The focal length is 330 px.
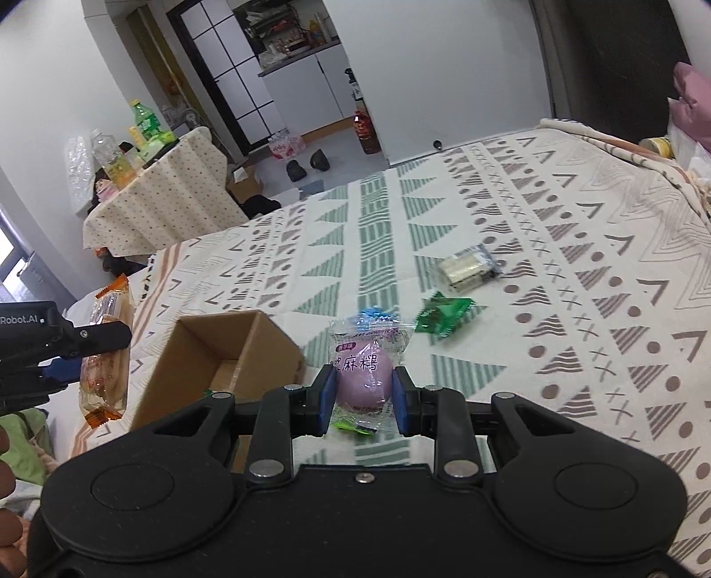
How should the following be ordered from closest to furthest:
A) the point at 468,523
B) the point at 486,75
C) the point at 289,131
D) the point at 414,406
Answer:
the point at 468,523 → the point at 414,406 → the point at 486,75 → the point at 289,131

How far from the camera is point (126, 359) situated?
0.530ft

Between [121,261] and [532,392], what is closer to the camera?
[532,392]

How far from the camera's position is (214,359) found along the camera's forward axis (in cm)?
42.8

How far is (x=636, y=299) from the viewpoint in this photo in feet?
0.886

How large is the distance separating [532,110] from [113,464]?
1.886m

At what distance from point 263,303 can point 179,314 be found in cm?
25.4

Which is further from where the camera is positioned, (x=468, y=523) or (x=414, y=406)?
(x=414, y=406)

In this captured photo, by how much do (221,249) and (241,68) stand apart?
9.614 feet

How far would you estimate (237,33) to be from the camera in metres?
2.307

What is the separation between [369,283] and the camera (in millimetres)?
461

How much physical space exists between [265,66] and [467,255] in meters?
2.882

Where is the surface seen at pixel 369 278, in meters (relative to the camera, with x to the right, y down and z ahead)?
(0.007, -0.018, 0.470)

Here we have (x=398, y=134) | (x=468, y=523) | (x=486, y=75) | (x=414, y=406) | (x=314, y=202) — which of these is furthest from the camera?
(x=398, y=134)

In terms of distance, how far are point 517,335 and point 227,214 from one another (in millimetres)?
1021

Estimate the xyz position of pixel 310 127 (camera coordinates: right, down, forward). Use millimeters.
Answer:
(-476, -1442, 2648)

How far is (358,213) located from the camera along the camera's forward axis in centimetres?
62.8

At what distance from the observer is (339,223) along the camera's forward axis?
2.051ft

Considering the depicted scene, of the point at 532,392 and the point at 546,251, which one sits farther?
the point at 546,251

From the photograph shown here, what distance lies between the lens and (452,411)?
0.272ft

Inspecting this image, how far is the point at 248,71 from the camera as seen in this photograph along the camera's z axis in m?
2.616

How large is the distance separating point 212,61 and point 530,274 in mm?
3583

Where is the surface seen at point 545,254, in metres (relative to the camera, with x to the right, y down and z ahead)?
(0.230, -0.047, 0.376)
